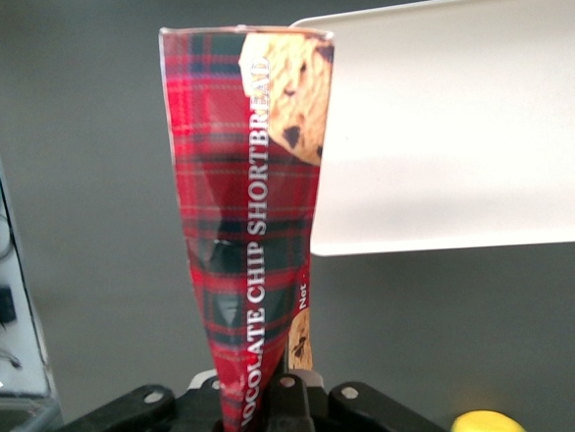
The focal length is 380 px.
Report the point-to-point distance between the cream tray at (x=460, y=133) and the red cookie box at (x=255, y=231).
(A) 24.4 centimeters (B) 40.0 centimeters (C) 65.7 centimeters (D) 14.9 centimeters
B
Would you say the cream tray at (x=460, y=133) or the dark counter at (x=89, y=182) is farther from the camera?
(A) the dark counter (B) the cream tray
A
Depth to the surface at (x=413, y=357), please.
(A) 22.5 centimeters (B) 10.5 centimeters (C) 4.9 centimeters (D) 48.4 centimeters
D
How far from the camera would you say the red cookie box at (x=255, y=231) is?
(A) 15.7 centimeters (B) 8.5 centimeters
B
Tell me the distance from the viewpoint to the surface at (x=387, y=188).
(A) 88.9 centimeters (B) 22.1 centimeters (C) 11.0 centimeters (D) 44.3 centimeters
D
